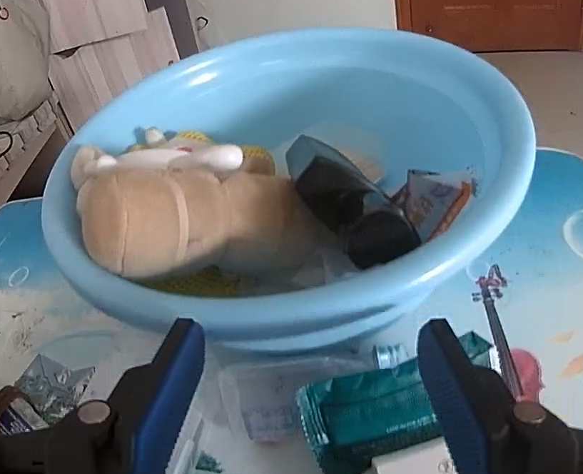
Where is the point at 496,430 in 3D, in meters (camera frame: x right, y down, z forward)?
(0.037, 0.036, 0.069)

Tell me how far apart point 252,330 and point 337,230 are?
0.179 ft

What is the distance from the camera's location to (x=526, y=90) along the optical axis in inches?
52.20

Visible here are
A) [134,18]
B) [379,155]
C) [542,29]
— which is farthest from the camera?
[542,29]

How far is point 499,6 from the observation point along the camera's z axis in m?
1.385

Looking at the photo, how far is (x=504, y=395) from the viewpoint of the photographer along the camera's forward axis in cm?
7.9

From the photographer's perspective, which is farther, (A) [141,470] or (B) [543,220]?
(B) [543,220]

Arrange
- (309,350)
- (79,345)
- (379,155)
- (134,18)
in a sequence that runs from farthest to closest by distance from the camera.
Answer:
1. (134,18)
2. (379,155)
3. (79,345)
4. (309,350)

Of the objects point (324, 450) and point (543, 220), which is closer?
point (324, 450)

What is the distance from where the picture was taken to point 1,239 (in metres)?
0.347

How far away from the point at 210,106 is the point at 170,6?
3.466ft

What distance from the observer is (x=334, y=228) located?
6.69 inches

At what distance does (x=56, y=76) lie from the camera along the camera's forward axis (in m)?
0.912

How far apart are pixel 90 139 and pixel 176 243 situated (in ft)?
0.427

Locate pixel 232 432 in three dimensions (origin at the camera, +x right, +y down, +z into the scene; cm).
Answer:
(-2.7, 8.6, 17.9)

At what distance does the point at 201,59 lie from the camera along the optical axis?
293 mm

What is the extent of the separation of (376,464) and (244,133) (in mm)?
242

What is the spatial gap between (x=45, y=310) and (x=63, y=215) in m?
0.129

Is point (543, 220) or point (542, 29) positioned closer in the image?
point (543, 220)

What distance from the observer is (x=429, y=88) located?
0.824 ft

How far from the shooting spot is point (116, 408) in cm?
8.0

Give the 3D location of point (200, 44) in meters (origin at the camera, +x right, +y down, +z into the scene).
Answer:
(-0.341, -0.703, 1.481)

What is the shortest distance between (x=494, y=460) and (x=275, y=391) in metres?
0.116
